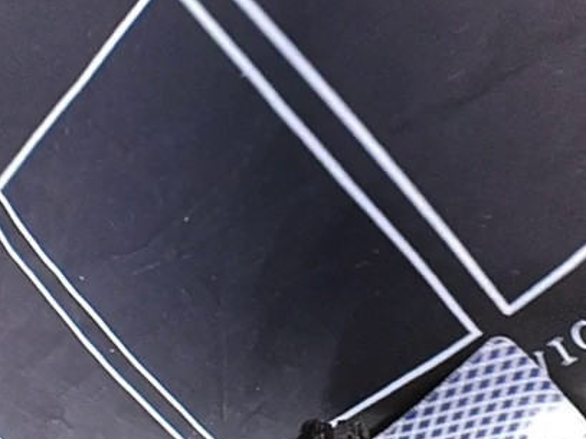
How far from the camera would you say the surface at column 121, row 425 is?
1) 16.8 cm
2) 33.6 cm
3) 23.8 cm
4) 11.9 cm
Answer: 4
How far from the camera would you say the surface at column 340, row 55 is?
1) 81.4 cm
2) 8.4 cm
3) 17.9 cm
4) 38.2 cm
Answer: 2
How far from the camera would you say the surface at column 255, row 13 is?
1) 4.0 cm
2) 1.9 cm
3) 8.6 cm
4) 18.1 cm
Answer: 3
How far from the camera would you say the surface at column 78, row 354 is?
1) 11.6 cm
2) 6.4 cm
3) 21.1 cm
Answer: 1
